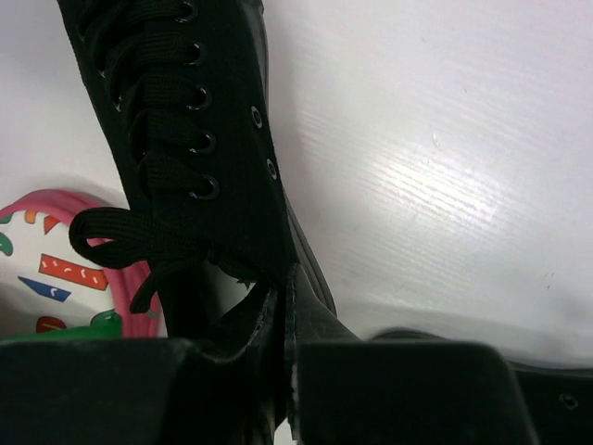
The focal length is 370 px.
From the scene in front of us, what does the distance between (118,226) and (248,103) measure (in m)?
0.067

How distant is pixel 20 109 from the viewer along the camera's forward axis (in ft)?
0.749

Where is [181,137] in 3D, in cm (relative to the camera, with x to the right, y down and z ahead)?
(-4.2, -3.2, 13.2)

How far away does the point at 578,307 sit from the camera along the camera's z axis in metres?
0.211

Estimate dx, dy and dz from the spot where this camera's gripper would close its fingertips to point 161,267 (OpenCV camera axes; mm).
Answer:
(-47, -3, -10)

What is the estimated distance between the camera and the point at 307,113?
0.694 ft

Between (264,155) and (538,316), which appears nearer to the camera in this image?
(264,155)

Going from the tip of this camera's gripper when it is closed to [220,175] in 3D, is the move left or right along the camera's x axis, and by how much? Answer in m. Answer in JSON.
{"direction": "left", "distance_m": 0.023}

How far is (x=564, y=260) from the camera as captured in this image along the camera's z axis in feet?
0.683

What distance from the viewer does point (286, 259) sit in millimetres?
132

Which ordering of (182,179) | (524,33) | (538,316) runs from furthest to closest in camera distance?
(538,316)
(524,33)
(182,179)

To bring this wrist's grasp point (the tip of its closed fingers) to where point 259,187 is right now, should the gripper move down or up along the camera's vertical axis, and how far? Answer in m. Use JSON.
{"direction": "up", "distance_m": 0.033}

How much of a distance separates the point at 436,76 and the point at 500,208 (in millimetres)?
83

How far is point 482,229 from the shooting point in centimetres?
21.1

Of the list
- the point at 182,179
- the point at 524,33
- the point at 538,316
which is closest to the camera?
the point at 182,179

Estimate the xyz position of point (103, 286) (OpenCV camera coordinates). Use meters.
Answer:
(-0.109, 0.034, 0.203)

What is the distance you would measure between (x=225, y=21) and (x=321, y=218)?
0.380 feet

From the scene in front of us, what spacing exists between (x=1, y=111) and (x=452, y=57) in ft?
0.904

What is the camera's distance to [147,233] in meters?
0.133

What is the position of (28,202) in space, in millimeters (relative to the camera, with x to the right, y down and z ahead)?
(-153, -13, 205)

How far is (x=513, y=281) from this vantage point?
213 mm

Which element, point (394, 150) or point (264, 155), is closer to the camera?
point (264, 155)

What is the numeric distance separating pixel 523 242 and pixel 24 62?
12.55 inches

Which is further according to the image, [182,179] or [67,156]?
[67,156]

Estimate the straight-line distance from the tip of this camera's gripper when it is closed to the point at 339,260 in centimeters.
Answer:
7.8

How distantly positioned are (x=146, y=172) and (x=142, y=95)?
1.21 inches

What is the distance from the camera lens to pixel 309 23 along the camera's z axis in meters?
0.204
